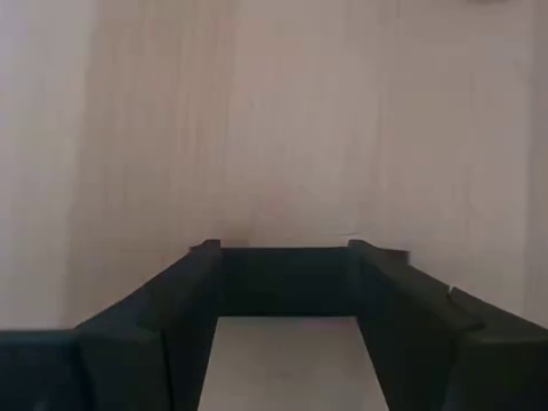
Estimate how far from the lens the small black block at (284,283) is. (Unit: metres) 0.109 m
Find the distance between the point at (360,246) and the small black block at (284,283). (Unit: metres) 0.024 m
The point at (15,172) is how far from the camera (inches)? 4.4 in
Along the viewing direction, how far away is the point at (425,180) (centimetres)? 11.8 cm
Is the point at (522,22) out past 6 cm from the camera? yes
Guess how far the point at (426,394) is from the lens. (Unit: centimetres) 7.1 cm
